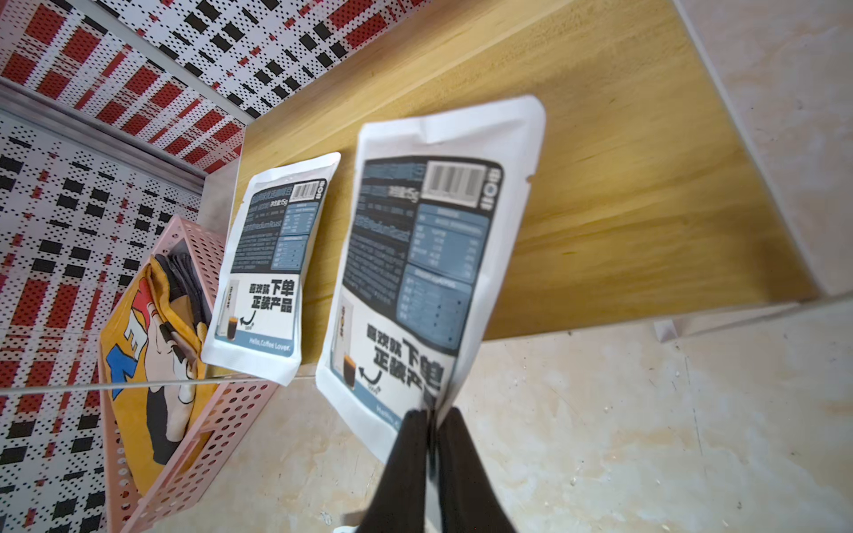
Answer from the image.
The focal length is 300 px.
**Question:** To reach the bag near (445, 169), does the pink basket near (232, 409) need to go left or right, judging by the image?
[1] left
[2] right
**Answer:** [2] right

**Question:** Looking at the photo, should the gripper move up or down to increase its distance from the bag near (445, 169)?
[1] up
[2] down
**Answer:** [2] down

**Question:** In the image, to move the bag near (445, 169) to the pink basket near (232, 409), is the direction down or up?
[1] down
[2] up
**Answer:** [1] down

